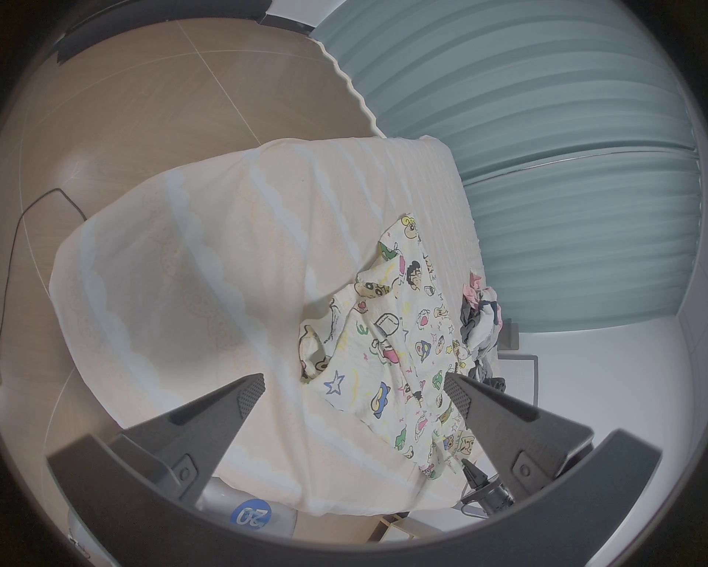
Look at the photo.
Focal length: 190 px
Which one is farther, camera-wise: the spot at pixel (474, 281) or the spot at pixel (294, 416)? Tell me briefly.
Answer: The spot at pixel (474, 281), it's more distant.
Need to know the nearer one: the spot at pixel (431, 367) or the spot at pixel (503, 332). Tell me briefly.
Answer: The spot at pixel (431, 367) is closest.
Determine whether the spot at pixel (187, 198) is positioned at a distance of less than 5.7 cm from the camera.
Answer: No
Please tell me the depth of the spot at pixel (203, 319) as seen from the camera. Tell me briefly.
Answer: Roughly 10.7 cm.
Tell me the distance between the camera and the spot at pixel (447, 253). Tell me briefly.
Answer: 53.3 cm from the camera.
